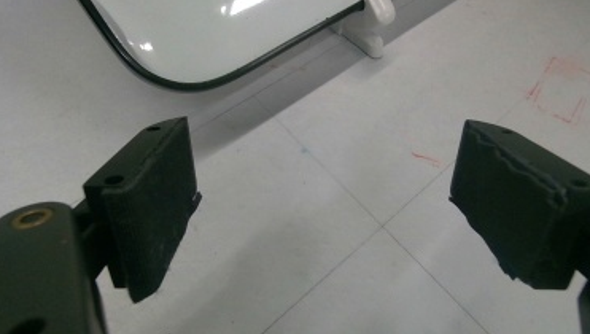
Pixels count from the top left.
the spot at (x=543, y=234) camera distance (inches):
3
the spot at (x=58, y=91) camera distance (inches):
7
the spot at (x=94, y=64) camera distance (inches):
8
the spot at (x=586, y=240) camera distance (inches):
3
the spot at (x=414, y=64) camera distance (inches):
8
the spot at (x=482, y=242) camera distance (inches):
6
